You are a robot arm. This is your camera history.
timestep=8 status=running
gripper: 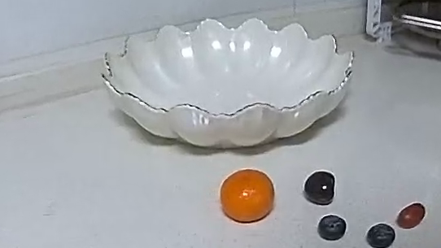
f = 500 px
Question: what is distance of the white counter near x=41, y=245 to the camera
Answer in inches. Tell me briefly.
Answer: Roughly 15.9in from the viewpoint.

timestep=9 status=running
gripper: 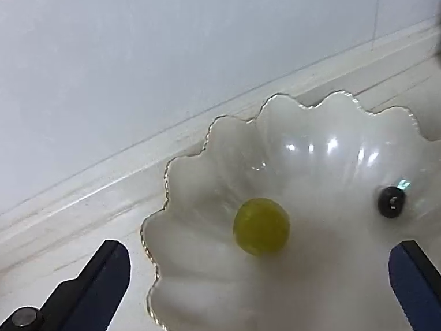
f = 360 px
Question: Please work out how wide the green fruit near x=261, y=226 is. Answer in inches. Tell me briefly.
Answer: 1.9in or so.

